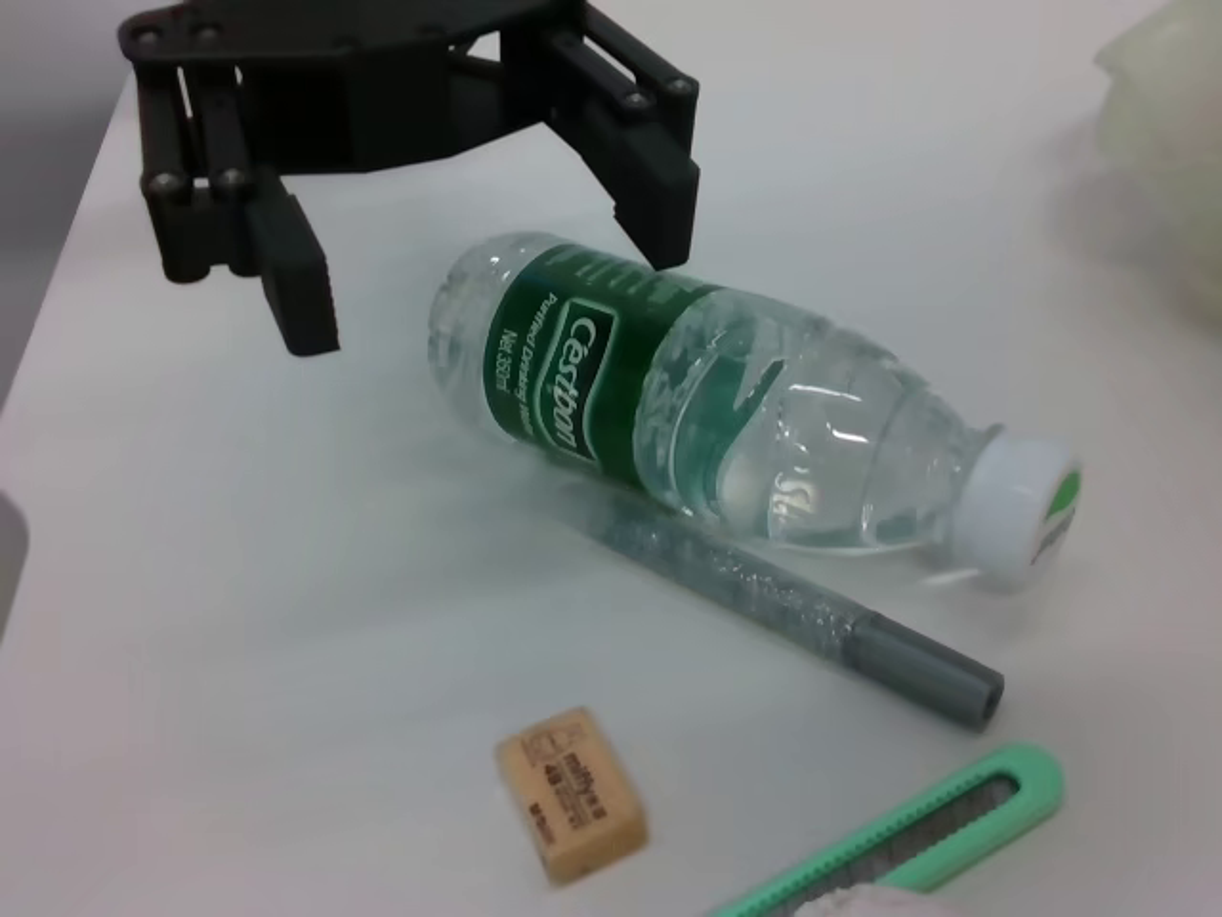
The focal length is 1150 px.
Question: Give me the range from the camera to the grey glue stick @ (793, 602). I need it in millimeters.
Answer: 272 millimeters.

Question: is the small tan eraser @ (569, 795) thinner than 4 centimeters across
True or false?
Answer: True.

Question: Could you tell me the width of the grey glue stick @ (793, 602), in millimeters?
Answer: 14 millimeters.

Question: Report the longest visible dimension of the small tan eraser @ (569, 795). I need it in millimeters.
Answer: 33 millimeters.

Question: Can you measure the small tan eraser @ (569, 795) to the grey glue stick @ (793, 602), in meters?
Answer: 0.070 meters.

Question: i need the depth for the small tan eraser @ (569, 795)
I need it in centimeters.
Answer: 23.9 centimeters.

